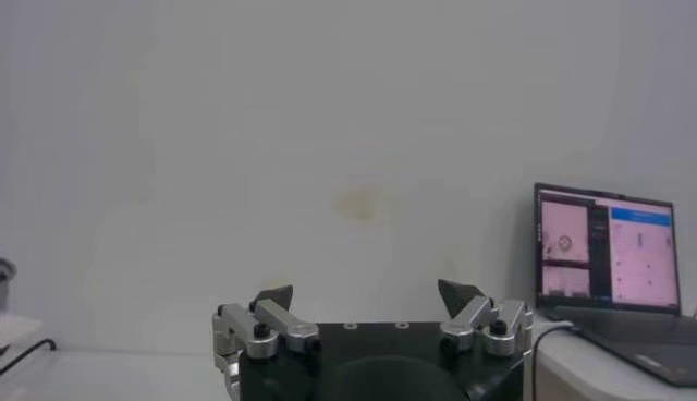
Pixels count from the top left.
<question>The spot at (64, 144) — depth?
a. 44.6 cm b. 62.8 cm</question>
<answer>b. 62.8 cm</answer>
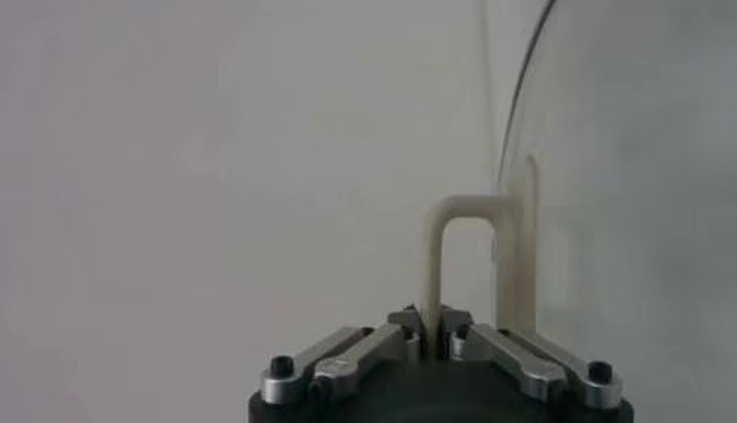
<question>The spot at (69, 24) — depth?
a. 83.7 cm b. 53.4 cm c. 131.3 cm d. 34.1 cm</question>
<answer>b. 53.4 cm</answer>
